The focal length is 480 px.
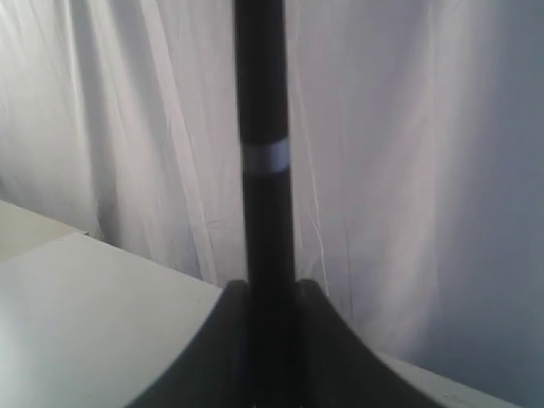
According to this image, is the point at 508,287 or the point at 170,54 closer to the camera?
the point at 508,287

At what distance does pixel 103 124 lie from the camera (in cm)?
128.3

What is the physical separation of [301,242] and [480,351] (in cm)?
33.2

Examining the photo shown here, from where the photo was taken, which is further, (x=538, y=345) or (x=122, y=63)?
(x=122, y=63)

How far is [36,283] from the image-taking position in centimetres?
106.9

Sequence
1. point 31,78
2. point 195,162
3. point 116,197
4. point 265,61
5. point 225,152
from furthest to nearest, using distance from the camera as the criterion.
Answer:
point 31,78
point 116,197
point 195,162
point 225,152
point 265,61

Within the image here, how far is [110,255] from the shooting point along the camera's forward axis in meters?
1.15

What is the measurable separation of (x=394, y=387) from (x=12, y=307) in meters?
1.07

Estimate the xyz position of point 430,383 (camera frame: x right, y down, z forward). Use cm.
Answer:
(19.8, 22.3, 61.3)

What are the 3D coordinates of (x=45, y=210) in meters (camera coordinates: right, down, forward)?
(-0.883, 0.024, 1.861)

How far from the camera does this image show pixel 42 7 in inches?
51.24

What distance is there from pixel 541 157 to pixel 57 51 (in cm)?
125.2

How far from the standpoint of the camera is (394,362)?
0.66m

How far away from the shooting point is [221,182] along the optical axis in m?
0.99

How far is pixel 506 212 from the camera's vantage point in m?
0.57

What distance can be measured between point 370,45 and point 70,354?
0.66 meters

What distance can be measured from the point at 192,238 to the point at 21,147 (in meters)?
1.06

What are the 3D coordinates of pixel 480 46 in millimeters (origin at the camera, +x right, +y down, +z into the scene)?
(230, -174, 532)

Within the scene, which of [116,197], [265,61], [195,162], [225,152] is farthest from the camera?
[116,197]

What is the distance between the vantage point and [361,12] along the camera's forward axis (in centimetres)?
62.5

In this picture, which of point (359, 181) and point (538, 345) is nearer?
point (538, 345)

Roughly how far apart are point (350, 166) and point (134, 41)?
60.4cm

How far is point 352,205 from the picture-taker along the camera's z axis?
750mm
